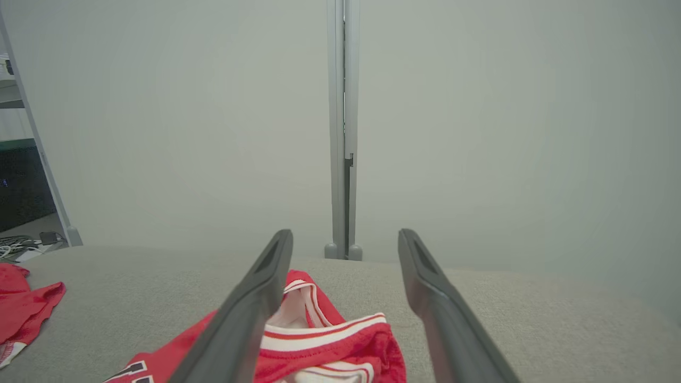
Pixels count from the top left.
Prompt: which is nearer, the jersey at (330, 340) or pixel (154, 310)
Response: The jersey at (330, 340) is in front.

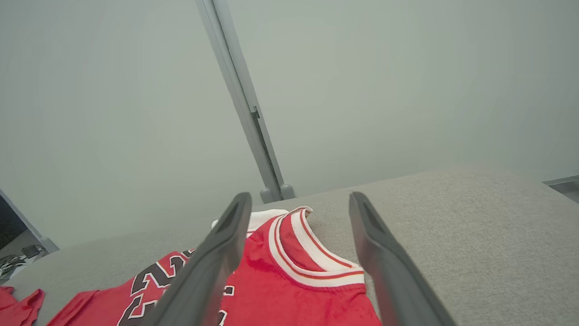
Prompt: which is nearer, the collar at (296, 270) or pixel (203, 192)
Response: The collar at (296, 270) is in front.

